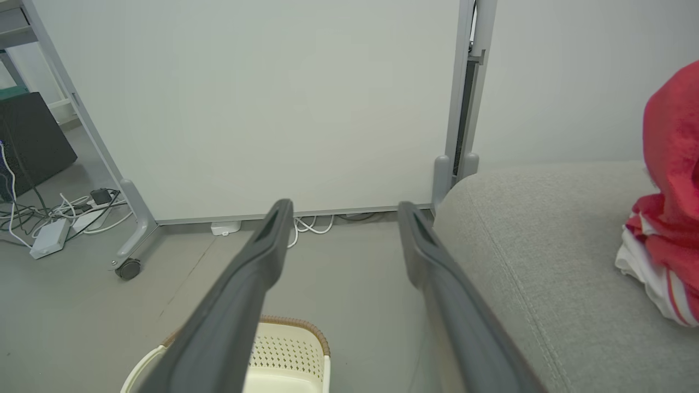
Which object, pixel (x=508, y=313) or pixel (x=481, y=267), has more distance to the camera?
pixel (x=481, y=267)

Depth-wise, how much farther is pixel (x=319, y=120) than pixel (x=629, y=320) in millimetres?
498

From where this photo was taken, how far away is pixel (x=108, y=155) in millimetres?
771

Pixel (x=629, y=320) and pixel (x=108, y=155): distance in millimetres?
1119

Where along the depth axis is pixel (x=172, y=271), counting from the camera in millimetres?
803

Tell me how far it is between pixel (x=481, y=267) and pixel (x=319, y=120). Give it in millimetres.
529

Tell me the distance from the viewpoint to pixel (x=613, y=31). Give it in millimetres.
551

